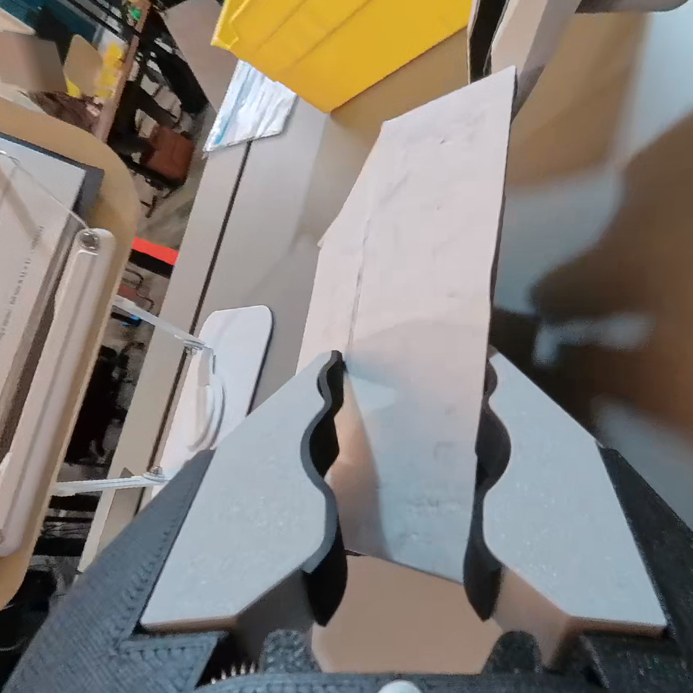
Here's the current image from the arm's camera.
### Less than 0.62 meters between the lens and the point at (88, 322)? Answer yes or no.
Yes.

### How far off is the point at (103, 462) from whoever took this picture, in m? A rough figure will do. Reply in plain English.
The camera is separated from the point at (103, 462) by 3.4 meters.

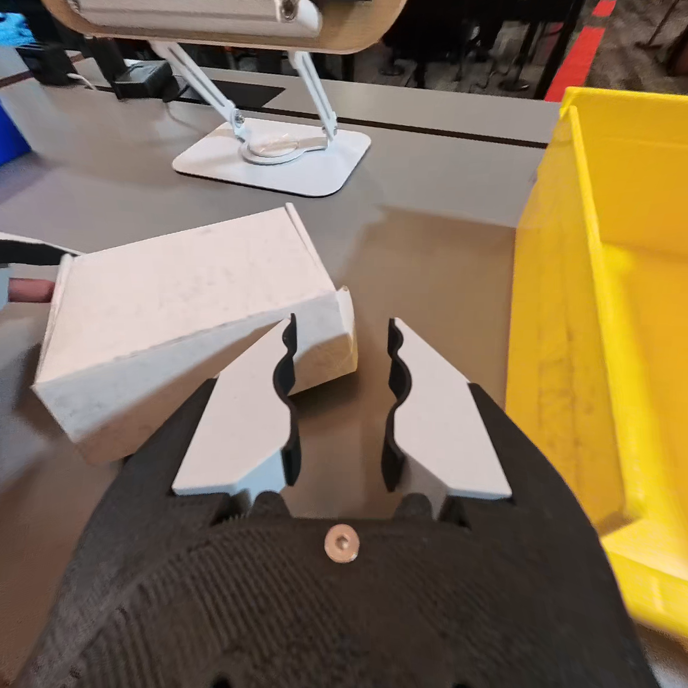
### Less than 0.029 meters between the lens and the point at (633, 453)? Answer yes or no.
No.

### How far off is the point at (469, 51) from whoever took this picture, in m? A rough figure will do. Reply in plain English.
The camera is separated from the point at (469, 51) by 2.7 meters.

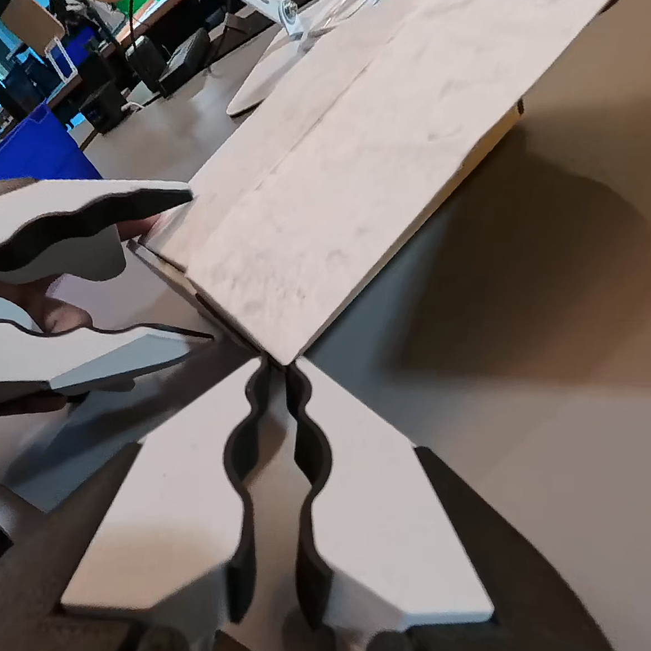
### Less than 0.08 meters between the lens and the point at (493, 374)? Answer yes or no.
No.

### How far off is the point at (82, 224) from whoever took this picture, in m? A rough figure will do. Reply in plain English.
The camera is separated from the point at (82, 224) by 0.2 meters.

